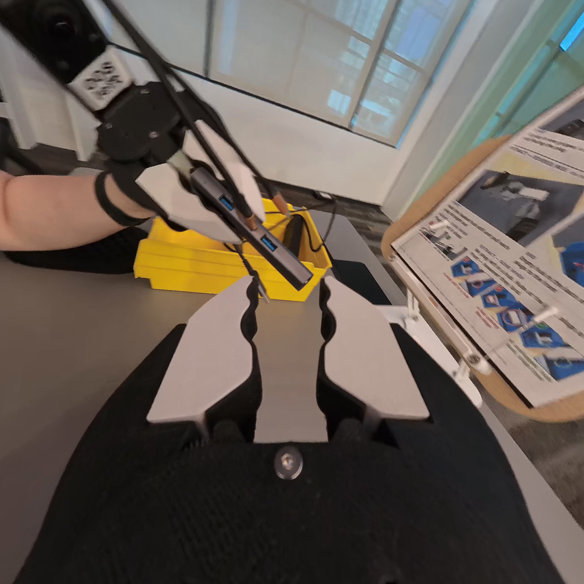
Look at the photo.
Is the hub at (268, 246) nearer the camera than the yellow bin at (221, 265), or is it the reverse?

hub

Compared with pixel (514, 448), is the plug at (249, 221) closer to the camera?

yep

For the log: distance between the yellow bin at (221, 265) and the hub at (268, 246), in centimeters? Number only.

22.8

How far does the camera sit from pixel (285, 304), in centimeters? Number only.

45.8

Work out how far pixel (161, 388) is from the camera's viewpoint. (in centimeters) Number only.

6.9

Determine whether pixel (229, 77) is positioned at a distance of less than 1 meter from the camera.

nope

